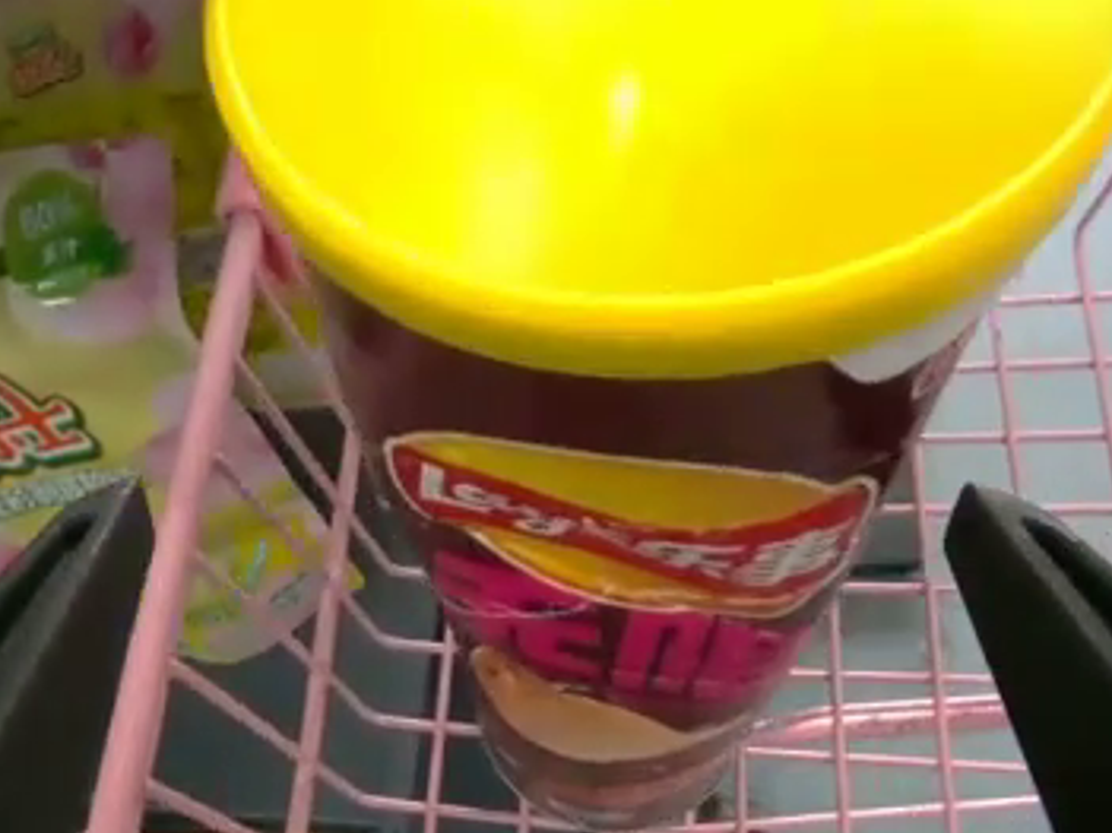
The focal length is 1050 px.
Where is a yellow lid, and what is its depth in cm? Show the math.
Position in the image: (635, 175)
Endpoints: (258, 178), (1081, 178)
Size in pixels = 1081 - 258 = 823 px
Real size: about 5.5 cm
Depth = focal length * real size / size in pixels = 1050 * 5.5 / 823 = 7.0 cm
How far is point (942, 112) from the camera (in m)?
0.070
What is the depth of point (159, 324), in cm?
27.4
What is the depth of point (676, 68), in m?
0.075
